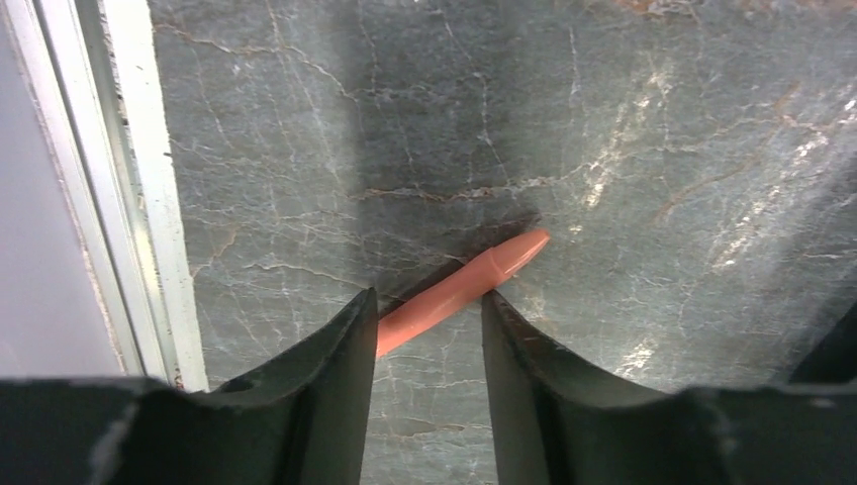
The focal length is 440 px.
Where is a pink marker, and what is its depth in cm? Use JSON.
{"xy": [495, 265], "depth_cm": 13.6}
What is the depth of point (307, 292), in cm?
15.7
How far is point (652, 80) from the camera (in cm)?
10.3
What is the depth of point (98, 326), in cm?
24.1
